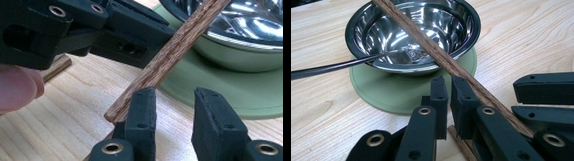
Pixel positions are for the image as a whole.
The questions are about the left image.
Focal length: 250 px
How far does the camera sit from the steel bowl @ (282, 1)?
About 20.5cm
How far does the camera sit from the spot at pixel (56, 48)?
About 8.6cm
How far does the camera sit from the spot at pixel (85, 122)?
About 16.5cm
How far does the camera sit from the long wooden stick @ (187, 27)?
About 12.5cm
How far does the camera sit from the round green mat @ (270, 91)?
About 16.9cm
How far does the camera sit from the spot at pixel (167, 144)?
About 15.1cm
